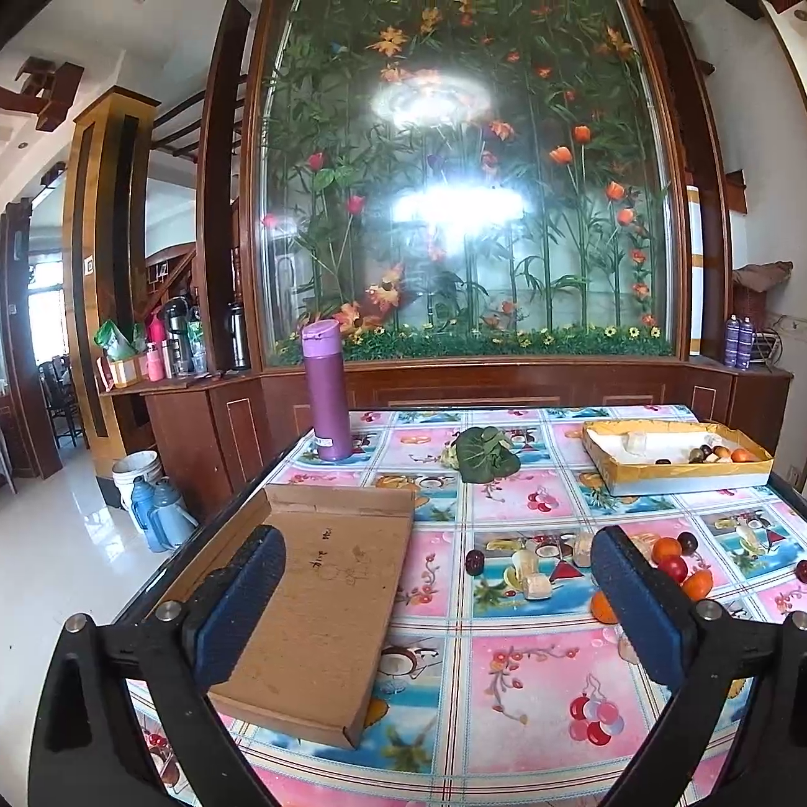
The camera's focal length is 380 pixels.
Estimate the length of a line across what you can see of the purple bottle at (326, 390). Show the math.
Real size ≈ 22.7 cm
Endpoints: (319, 321), (334, 460)
Size in pixels = √((334 - 319)² + (460 - 321)²) = 140 px
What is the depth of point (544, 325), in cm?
147.1
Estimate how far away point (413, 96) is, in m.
1.15
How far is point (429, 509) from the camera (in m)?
0.47
